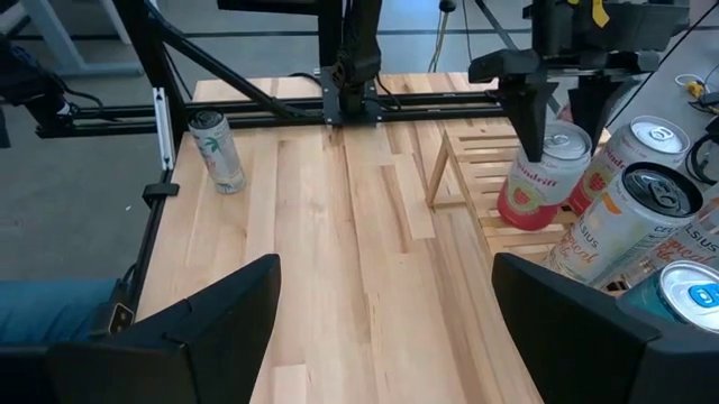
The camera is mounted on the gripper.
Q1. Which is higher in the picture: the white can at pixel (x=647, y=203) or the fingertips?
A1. the white can at pixel (x=647, y=203)

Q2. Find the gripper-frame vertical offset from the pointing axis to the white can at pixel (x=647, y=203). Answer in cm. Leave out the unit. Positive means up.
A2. -3.6

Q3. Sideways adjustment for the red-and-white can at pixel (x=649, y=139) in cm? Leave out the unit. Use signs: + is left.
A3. -28.3

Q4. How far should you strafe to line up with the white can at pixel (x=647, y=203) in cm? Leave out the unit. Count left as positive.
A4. -20.1

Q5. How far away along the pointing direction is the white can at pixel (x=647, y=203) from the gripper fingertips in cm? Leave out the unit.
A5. 14.9

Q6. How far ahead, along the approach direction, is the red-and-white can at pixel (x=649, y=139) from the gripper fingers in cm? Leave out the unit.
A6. 26.3

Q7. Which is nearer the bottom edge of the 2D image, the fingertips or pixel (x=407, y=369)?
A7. pixel (x=407, y=369)

